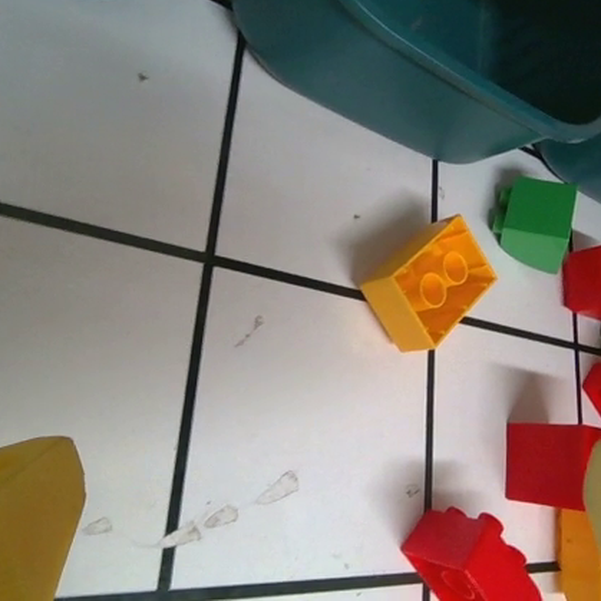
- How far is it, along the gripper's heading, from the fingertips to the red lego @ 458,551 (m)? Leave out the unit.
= 0.056
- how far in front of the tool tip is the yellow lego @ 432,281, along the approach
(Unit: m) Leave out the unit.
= 0.121
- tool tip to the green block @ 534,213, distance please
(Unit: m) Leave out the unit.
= 0.199
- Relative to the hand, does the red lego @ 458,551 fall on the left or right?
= right
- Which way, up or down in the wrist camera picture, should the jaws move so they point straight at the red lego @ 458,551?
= down
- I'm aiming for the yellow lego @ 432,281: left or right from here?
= right
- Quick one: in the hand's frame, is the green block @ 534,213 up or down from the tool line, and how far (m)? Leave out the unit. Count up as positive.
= -0.024
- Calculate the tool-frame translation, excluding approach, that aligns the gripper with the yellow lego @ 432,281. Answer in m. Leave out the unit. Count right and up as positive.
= 0.038, -0.031
